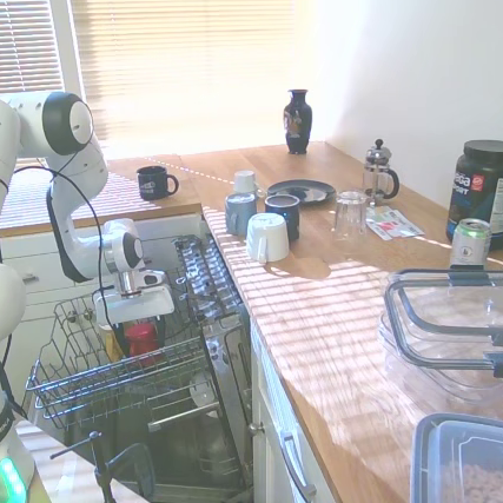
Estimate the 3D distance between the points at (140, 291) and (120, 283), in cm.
5.5
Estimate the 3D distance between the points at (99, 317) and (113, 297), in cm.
6.3
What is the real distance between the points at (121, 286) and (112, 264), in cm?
10.7
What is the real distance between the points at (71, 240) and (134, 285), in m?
0.204
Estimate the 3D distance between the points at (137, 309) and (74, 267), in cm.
20.4
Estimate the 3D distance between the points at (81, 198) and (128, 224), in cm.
24.3
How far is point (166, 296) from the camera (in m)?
1.143
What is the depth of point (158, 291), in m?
1.147
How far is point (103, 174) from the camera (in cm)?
90.8
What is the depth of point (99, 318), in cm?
115.8
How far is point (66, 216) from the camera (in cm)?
95.5
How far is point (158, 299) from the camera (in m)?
1.148
